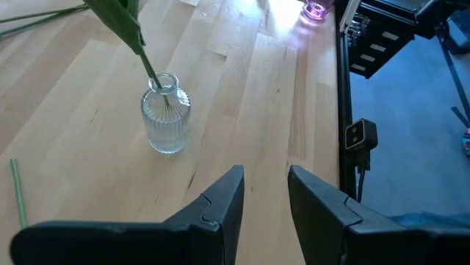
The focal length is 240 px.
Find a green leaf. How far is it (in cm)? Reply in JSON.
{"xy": [116, 12], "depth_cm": 14.4}
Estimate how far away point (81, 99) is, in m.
0.35
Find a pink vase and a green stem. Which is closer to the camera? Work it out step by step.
Pink vase: at (313, 12), depth: about 57.4 cm
Green stem: at (13, 165), depth: about 29.1 cm
Compare the depths: 29.1 < 57.4
Closer to the camera: green stem
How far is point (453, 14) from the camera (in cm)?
60.4
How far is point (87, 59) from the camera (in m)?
0.38
